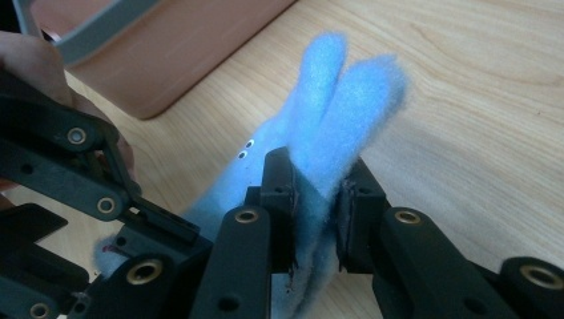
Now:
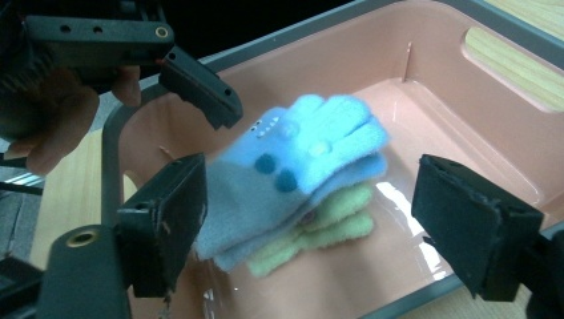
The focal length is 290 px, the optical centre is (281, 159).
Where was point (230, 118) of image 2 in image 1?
moved
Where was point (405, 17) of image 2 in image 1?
out of view
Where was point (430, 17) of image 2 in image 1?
out of view
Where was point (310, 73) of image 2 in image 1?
out of view
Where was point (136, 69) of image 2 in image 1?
moved
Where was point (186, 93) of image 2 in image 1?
moved
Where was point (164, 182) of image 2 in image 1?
on the gripper
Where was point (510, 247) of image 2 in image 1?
on the gripper
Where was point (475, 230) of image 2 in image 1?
on the gripper
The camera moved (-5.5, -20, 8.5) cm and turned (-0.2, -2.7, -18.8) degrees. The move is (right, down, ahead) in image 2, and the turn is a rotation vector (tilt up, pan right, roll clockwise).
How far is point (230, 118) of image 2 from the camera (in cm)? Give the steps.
Match in image 1: it moved, so can't triangulate
Estimated depth ~ 13.5 cm
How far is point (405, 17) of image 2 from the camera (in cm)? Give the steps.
Match in image 1: out of view, so can't triangulate
Estimated depth ~ 23.7 cm
